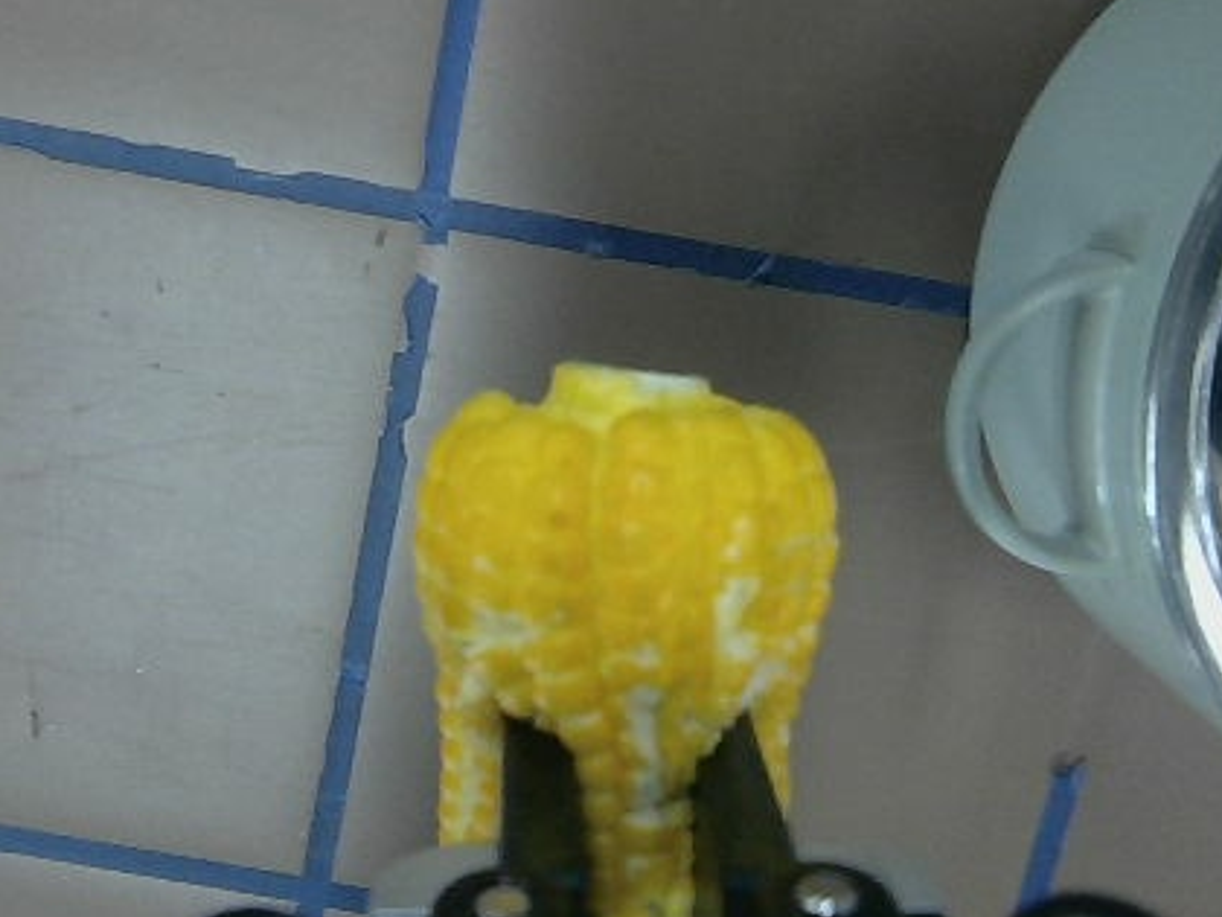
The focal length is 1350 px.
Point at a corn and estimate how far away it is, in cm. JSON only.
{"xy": [629, 545], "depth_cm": 13.7}
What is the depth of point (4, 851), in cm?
46.1
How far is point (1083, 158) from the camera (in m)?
0.33
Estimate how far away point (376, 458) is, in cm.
43.1
